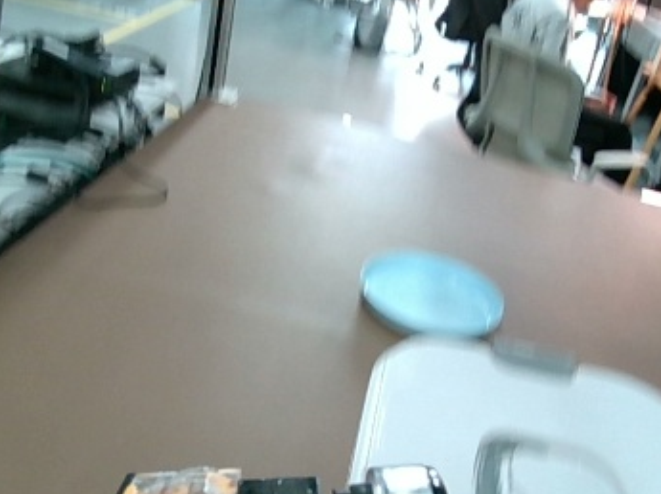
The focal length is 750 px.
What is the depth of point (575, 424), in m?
0.747
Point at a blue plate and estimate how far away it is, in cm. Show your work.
Pixel: (422, 291)
Edges: (363, 288), (503, 299)
Size in the image = √((503 − 363)² + (299 − 288)²) = 140 px
Actual size ≈ 18.4 cm
Distance from the camera = focal length × actual size ÷ size in the image = 750 × 18.4 ÷ 140 = 98.6 cm
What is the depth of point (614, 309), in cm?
103.7
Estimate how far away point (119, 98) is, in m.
1.322
